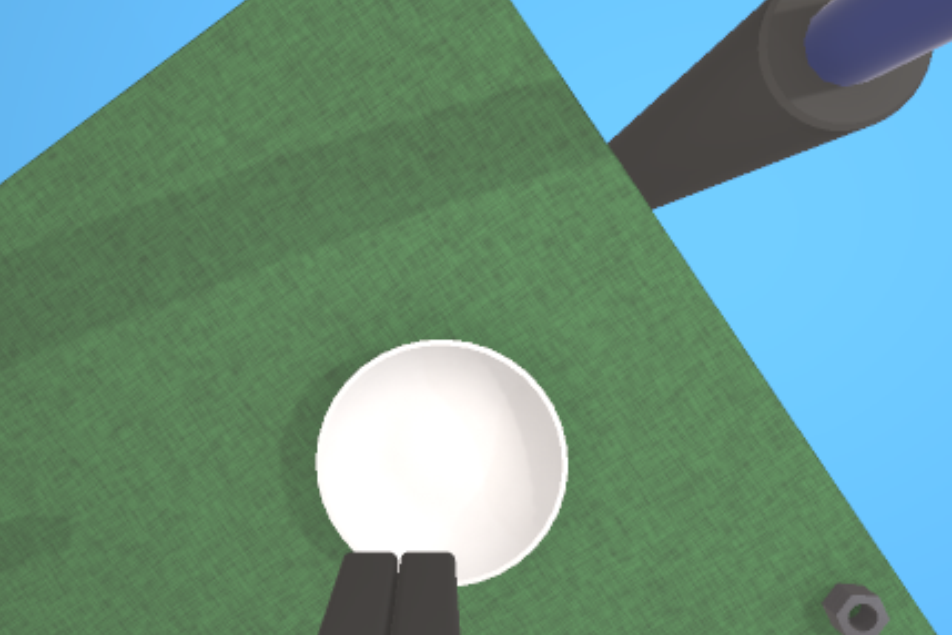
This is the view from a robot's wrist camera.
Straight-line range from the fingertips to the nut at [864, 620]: thirty-four centimetres.
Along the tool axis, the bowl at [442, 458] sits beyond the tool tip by twenty centimetres.
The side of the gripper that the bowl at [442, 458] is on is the right.
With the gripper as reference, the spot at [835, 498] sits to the right.
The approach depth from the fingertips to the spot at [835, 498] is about twenty centimetres.
